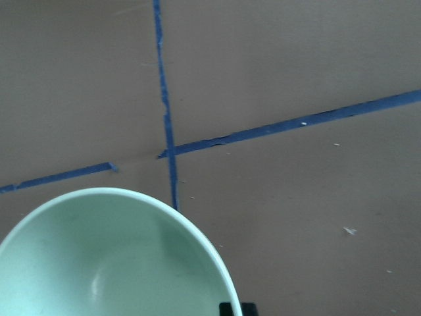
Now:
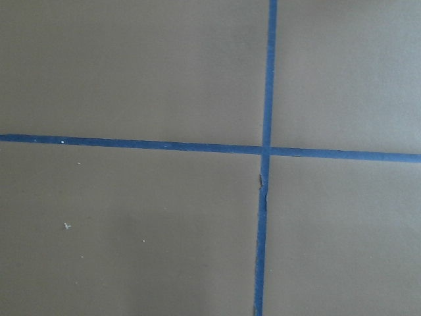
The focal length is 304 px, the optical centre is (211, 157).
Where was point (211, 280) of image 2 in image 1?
out of view
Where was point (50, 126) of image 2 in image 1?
[281, 109]
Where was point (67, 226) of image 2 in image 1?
[351, 231]
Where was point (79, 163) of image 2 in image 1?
[337, 144]
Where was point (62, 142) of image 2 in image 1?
[304, 124]
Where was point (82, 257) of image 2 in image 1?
[389, 270]
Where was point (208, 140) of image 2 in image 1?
out of view
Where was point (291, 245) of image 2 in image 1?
out of view
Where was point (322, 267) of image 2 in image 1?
out of view
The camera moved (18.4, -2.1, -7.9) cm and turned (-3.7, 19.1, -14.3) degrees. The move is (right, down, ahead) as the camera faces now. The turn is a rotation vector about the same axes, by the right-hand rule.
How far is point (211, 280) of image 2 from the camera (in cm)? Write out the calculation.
Match in image 1: out of view, so can't triangulate
Depth by eye: about 35.3 cm
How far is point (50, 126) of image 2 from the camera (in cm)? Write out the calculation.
Match in image 1: (281, 109)
Lens distortion: small
Without the rotation = (281, 109) rotated by (3.7, -19.1, 14.3) degrees = (192, 96)
Parallax in x = 192 - 50 = 142 px
Pixels from centre = 192 - 211 = -19 px
Depth = (focal length * move right - pixels from centre * move ahead) / parallax = (304 * 18.4 - (-19) * (-7.9)) / 142 = (5593.6 - 150.1) / 142 = 5443.5 / 142 = 38.3 cm
